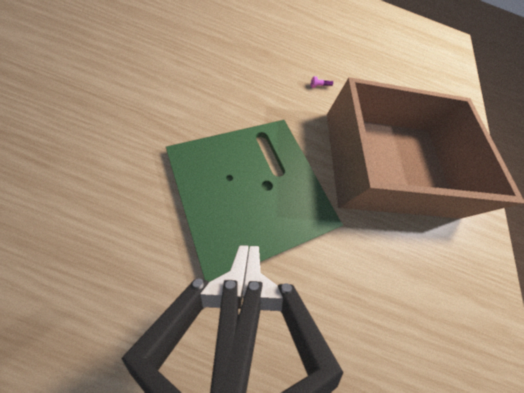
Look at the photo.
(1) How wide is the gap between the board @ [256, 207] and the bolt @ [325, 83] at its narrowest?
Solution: 88 mm
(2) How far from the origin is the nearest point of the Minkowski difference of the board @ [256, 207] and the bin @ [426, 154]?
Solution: 11 mm
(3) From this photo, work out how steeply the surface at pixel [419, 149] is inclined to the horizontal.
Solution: 0 degrees
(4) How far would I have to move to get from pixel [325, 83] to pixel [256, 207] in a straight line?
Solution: 229 mm
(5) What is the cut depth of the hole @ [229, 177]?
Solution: 5 mm
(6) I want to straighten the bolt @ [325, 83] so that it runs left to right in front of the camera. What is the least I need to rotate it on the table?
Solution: 5 degrees
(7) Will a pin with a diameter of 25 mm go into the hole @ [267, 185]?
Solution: No
